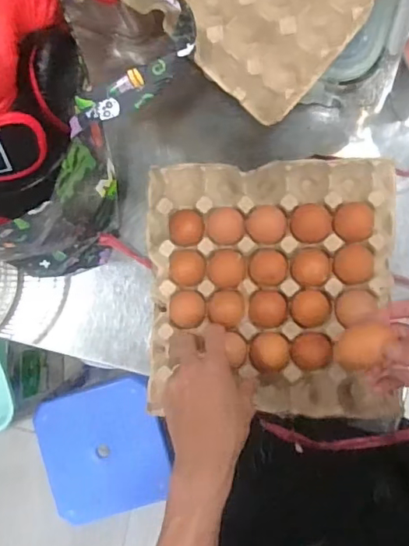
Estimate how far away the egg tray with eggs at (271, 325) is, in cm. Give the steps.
Endpoints: (279, 160), (279, 415)
Physical span ≈ 29.7 cm
Apparent span = 415 − 160 = 255 px
Focal length ≈ 530 px
Distance from the camera = focal length × physical span / apparent span = 530 × 29.7 / 255 = 61.7 cm
